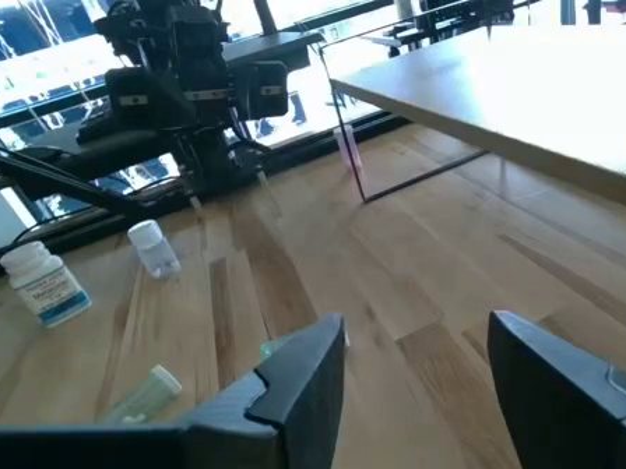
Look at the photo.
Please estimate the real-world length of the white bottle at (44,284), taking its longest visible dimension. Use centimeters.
8.6
